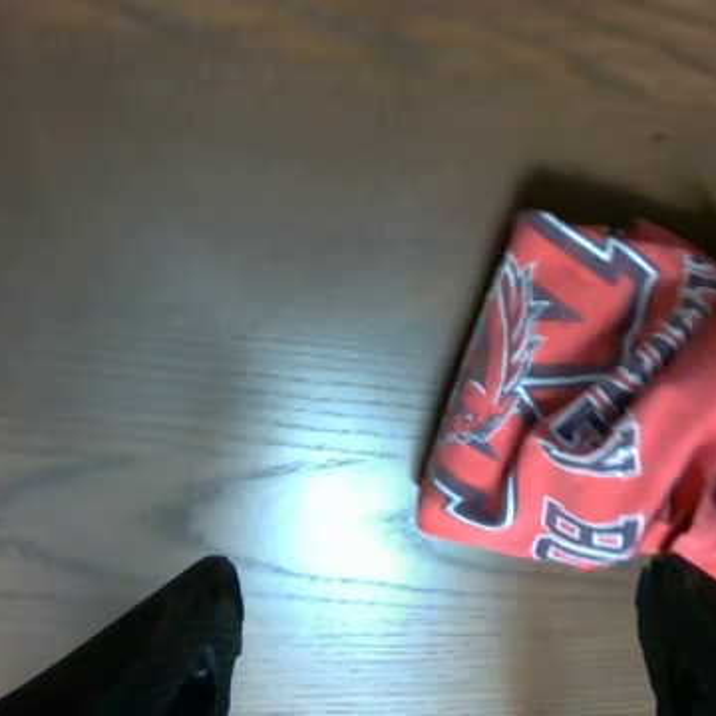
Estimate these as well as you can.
The left/right gap between the gripper fingers and the T-shirt at x=675, y=430 measures 9.4 centimeters right.
The approach-axis offset between the TCP and the T-shirt at x=675, y=430 is 14.9 centimeters.
